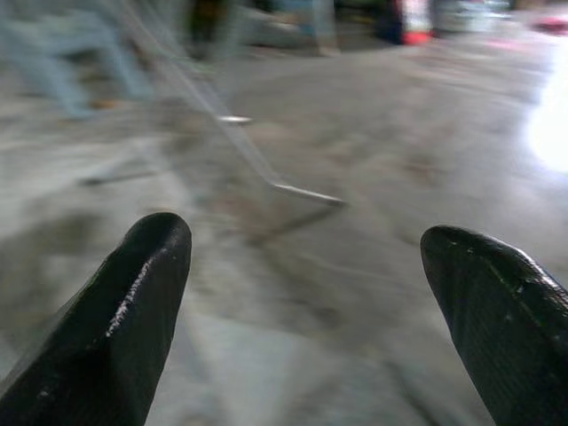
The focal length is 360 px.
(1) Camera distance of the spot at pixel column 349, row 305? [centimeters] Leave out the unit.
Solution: 85
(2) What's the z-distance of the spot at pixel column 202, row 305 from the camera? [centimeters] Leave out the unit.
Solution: 84
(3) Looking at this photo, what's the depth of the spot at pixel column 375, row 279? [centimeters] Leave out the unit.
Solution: 89
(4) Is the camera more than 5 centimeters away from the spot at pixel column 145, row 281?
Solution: yes
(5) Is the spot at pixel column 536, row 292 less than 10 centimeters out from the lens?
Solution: yes
